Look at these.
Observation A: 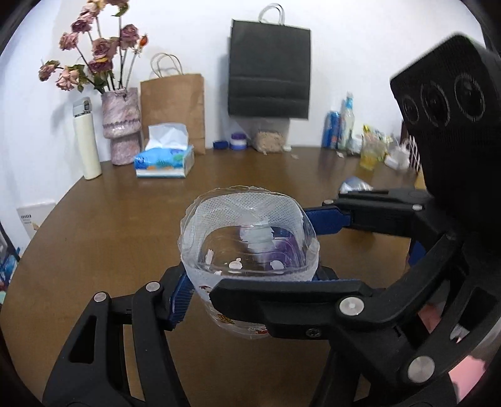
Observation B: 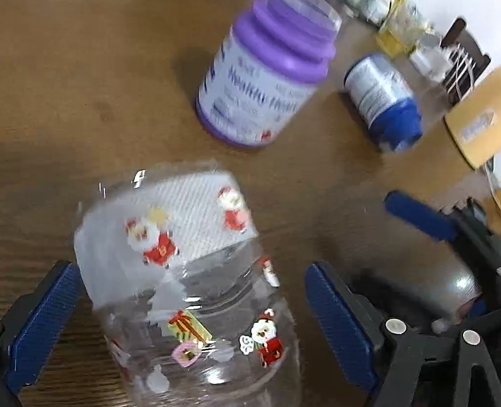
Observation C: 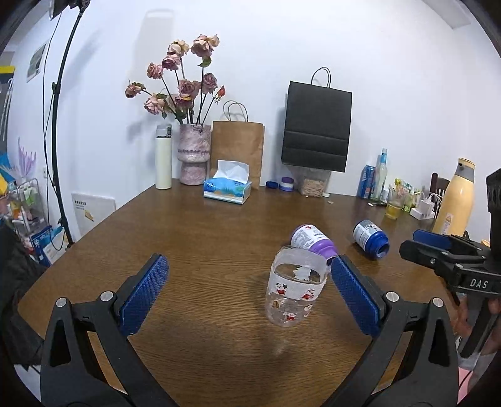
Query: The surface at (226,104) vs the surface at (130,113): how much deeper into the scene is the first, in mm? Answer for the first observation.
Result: Looks like 165 millimetres.
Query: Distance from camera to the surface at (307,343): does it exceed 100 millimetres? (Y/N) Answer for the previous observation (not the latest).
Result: Y.
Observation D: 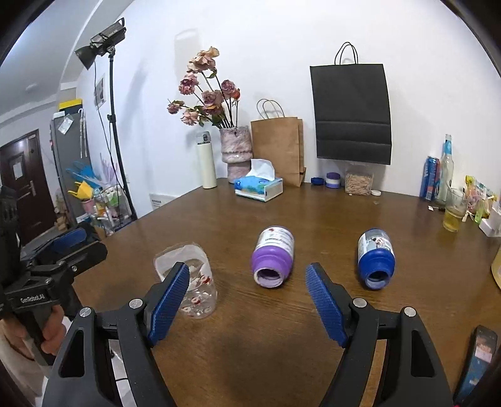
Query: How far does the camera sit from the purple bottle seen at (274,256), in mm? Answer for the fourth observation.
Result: I'd say 264 millimetres.
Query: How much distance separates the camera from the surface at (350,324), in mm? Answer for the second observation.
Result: Around 82 millimetres.
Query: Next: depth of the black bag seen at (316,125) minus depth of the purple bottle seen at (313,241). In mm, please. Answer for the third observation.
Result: Approximately 334 millimetres.
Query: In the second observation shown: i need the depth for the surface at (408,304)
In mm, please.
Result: The depth is 124 millimetres.
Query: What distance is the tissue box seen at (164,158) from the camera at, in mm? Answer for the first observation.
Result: Estimated at 412 millimetres.
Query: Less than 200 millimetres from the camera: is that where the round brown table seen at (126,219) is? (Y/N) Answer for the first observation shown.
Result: N.
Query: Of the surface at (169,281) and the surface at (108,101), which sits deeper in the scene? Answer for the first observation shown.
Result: That's the surface at (108,101).
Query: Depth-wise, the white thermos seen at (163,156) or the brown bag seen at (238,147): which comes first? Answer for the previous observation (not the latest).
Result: The white thermos is in front.
